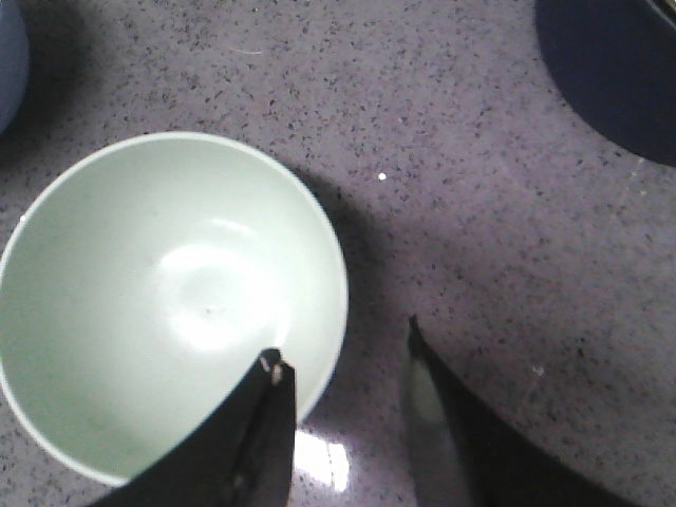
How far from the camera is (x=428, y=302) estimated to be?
9.22 inches

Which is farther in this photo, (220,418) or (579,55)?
(579,55)

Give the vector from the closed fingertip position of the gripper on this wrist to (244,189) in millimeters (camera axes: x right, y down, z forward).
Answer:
(-40, -53, 93)

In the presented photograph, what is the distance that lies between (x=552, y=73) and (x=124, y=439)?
0.786 feet

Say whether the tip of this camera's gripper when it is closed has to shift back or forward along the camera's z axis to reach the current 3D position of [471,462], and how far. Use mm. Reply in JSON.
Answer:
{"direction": "back", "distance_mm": 48}

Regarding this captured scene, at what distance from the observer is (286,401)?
0.103m

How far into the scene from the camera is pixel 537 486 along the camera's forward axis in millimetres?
64

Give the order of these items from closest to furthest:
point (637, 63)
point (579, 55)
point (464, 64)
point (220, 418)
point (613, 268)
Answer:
point (220, 418), point (637, 63), point (579, 55), point (613, 268), point (464, 64)

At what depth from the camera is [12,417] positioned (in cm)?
23.7

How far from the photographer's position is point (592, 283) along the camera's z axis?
9.10 inches

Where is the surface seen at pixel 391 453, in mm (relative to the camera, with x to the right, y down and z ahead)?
(21, 91, 223)

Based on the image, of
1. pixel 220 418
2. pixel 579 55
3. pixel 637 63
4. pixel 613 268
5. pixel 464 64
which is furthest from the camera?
pixel 464 64

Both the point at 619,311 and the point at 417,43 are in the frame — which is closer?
the point at 619,311

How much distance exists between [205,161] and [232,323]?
7.5 centimetres

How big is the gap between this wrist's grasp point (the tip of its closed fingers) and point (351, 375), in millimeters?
116

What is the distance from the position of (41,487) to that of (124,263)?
0.345 ft

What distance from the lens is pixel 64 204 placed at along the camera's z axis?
199 mm

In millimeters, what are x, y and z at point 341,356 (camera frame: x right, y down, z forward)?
(0, 51, 232)

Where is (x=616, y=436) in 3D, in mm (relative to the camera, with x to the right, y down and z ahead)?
(115, 81, 218)

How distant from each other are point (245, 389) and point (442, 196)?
0.171m

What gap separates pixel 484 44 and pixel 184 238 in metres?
0.173

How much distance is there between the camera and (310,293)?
8.42 inches

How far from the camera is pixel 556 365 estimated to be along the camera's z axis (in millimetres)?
225

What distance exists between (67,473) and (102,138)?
6.15 inches

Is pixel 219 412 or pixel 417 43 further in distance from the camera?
pixel 417 43

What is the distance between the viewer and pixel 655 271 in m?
0.230

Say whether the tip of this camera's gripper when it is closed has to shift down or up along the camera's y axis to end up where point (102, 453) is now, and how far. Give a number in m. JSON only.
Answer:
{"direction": "down", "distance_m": 0.044}
